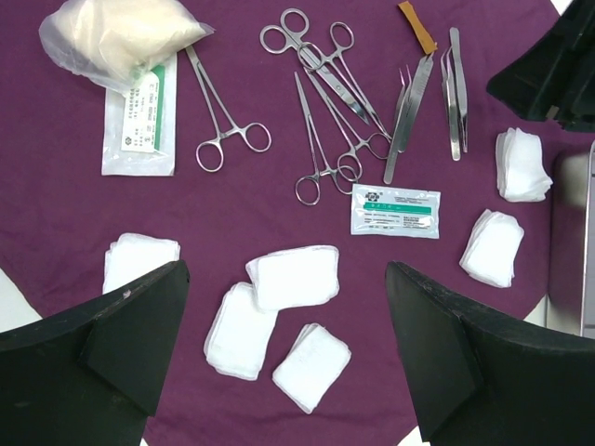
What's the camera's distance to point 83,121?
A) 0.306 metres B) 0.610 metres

A)

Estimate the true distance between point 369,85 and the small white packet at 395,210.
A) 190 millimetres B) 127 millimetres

B)

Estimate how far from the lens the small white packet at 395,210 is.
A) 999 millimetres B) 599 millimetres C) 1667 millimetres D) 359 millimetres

D)

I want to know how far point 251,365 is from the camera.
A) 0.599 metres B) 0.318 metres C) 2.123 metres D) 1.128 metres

B)

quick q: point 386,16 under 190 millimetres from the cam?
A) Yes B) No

B)

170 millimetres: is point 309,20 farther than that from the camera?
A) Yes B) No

A)

